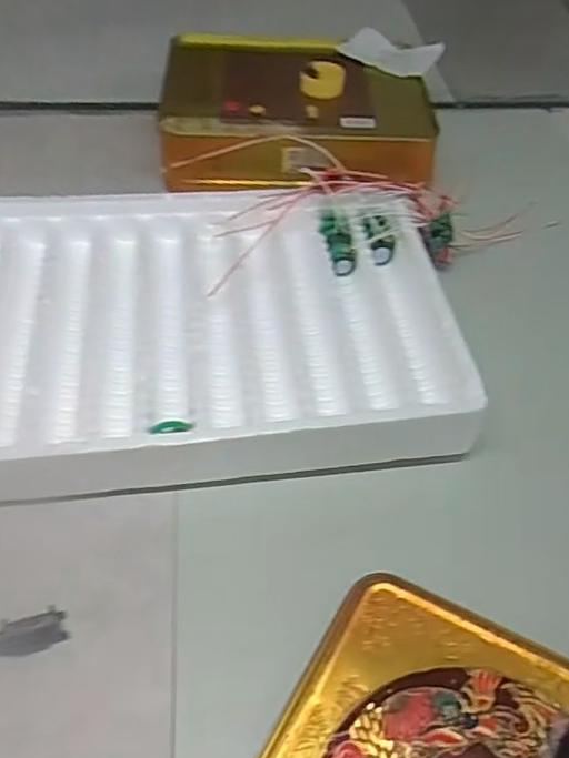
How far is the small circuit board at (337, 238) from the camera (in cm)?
50.9
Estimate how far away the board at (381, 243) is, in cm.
51.3
